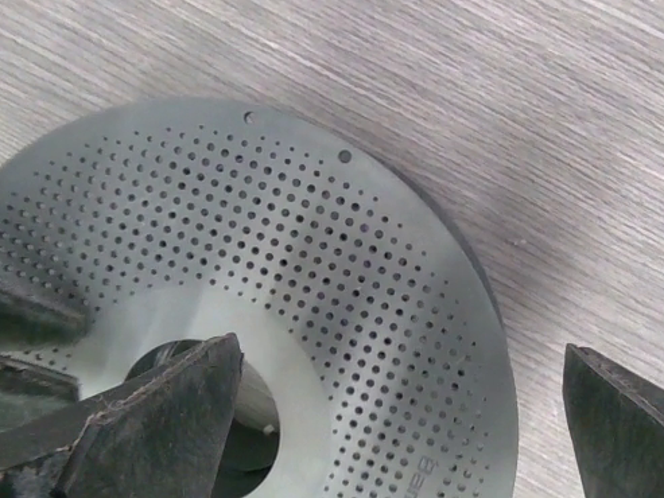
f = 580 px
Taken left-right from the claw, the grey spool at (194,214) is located 61 mm to the left.
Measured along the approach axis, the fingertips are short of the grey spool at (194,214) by 44 mm.
